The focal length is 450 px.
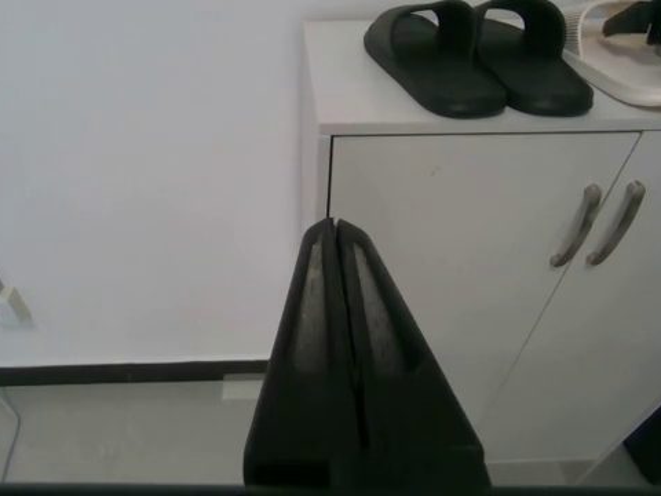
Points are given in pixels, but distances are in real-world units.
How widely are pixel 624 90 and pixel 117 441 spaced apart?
3.424 ft

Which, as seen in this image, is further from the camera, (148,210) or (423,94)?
(148,210)

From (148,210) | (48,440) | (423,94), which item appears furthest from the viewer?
(48,440)

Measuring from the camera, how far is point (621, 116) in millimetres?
394

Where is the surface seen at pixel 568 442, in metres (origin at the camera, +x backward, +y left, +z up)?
(-0.786, -0.402, -0.331)

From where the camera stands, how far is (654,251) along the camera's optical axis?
493mm

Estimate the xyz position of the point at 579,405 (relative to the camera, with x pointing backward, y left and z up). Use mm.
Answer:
(-702, -374, -239)

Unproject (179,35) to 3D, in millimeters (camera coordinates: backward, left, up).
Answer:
(-578, 198, 278)

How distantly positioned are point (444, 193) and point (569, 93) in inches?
4.95

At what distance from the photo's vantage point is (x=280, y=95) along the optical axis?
637mm

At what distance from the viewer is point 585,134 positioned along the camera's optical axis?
1.276 ft

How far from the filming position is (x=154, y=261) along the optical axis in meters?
0.805

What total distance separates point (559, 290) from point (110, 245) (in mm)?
696

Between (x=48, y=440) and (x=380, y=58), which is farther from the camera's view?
(x=48, y=440)

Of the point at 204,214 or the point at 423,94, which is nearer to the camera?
the point at 423,94

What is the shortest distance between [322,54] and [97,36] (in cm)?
31.8

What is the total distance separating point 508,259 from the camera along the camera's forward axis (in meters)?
0.472

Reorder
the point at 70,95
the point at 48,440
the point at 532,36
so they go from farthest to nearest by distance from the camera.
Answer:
the point at 48,440, the point at 70,95, the point at 532,36

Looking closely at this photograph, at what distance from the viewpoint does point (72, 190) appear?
27.43 inches

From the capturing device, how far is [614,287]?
1.720 feet

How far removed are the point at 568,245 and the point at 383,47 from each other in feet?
0.882

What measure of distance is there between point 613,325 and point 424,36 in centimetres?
41.2

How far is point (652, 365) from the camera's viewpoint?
0.645 m
